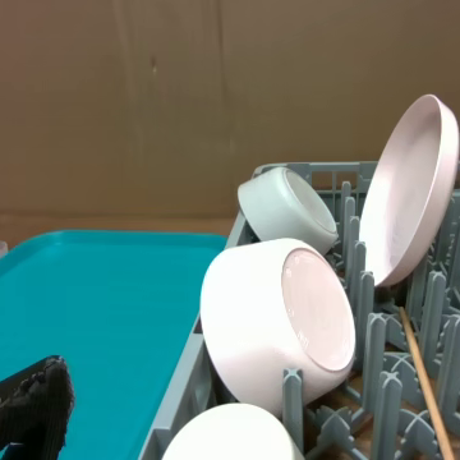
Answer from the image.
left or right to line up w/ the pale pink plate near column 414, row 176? right
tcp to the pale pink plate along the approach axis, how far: about 32.3 centimeters
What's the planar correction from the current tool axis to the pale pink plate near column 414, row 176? right by 14.4 centimeters and down by 5.3 centimeters
